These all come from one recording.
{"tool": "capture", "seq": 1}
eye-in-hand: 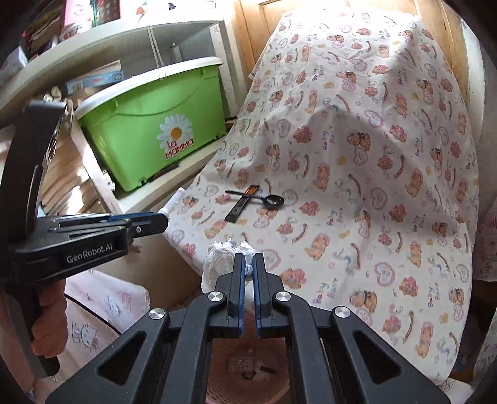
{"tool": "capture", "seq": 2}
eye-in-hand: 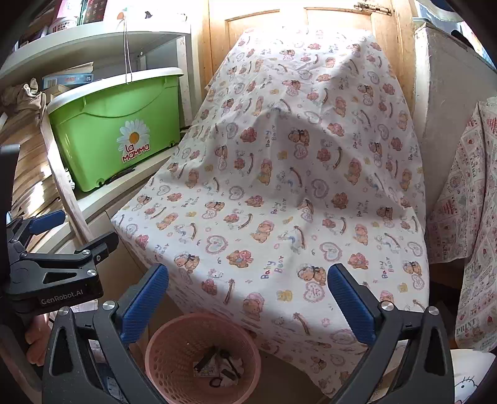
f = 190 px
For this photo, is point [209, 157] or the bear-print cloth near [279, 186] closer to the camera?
Between the bear-print cloth near [279, 186] and point [209, 157], the nearer to the camera turns out to be the bear-print cloth near [279, 186].
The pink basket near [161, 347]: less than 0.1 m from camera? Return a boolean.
false
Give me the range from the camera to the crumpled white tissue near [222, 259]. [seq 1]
The image puts the crumpled white tissue near [222, 259] at a depth of 0.146 m.
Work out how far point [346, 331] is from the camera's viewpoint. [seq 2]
The range from the camera to point [346, 331] is 0.152 m.
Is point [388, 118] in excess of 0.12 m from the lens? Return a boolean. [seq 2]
true
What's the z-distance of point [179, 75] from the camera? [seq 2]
The depth of point [179, 75] is 0.487 m.
